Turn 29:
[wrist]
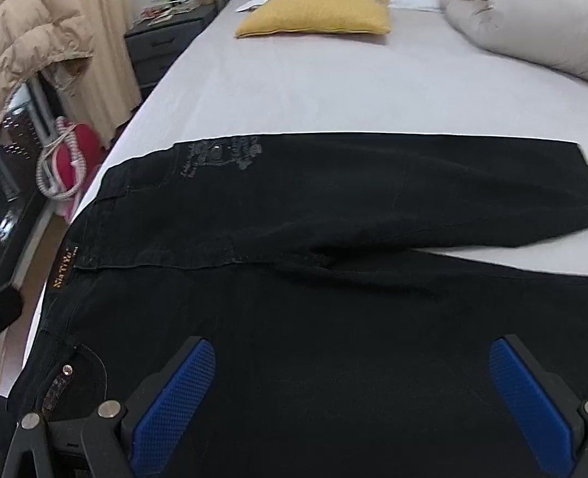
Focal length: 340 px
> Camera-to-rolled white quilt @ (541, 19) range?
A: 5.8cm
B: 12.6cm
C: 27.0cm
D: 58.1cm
D: 58.1cm
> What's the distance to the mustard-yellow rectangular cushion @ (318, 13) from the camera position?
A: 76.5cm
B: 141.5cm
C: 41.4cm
A: 76.5cm
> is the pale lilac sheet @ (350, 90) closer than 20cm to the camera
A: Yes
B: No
B: No
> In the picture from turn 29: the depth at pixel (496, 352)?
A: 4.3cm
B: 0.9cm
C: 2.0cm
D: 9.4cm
D: 9.4cm
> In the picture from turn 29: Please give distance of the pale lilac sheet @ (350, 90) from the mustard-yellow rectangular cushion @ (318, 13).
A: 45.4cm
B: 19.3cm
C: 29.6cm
A: 45.4cm
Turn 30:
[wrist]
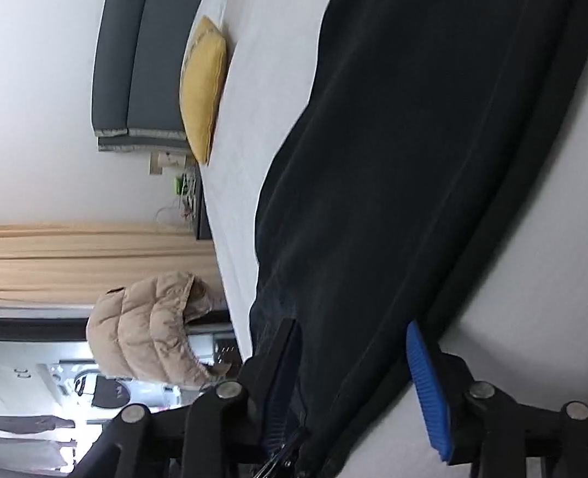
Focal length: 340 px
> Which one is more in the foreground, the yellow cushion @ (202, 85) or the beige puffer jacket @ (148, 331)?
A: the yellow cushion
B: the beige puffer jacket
A: the yellow cushion
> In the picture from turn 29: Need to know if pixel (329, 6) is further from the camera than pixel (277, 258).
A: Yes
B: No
A: Yes
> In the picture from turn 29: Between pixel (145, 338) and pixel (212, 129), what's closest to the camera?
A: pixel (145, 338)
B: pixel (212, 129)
A: pixel (145, 338)
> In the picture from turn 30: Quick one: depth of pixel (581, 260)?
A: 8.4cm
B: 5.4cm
A: 8.4cm
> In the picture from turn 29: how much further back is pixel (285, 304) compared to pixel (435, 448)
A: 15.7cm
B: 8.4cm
B: 8.4cm
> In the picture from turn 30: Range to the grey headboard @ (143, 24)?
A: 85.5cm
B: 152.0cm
B: 152.0cm
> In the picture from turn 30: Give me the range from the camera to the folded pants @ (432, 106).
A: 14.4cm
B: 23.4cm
A: 14.4cm
